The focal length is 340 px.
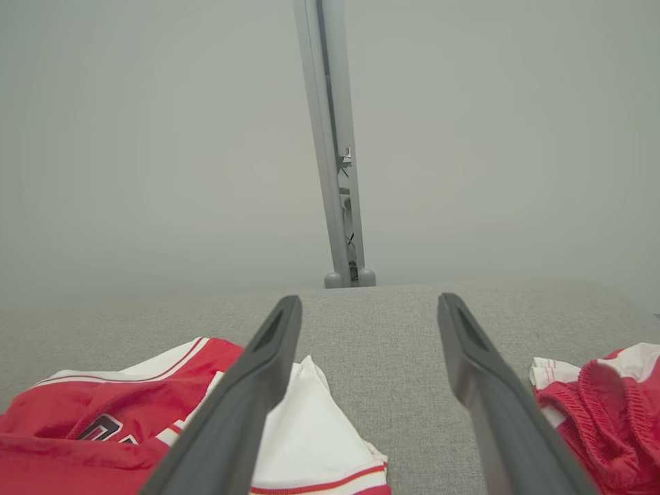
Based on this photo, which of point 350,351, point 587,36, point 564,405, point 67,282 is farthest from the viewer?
point 67,282

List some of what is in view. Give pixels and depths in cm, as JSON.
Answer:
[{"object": "garment", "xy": [98, 427], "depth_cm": 24.3}]

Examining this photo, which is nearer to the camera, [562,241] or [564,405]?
[564,405]

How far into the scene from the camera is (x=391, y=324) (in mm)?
366

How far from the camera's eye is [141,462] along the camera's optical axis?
0.211 metres

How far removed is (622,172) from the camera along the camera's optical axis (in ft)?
1.968

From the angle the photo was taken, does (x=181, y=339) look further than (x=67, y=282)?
No

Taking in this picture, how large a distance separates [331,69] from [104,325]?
1.724 ft

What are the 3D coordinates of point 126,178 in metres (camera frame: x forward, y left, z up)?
(0.717, 0.400, 0.135)

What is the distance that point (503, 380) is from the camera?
7.0 cm

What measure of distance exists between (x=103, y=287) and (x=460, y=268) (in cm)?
81.6

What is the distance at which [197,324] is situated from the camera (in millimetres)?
414

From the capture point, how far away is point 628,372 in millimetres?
204

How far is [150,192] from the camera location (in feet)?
2.374

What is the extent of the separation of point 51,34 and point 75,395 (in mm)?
670

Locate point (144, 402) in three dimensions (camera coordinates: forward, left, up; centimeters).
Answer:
(25.8, 13.9, -11.6)

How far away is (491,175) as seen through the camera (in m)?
0.637

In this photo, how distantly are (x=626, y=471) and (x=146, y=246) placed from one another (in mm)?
839
